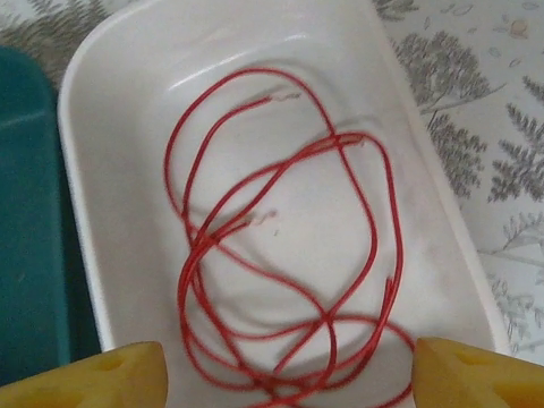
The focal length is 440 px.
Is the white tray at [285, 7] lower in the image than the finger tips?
Nope.
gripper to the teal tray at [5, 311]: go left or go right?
left
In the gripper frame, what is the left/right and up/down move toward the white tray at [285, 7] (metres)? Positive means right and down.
[0.001, -0.062]
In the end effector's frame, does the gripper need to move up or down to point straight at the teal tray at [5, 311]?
down
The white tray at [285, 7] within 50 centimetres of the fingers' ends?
Yep.
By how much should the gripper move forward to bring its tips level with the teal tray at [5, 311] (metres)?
0.155
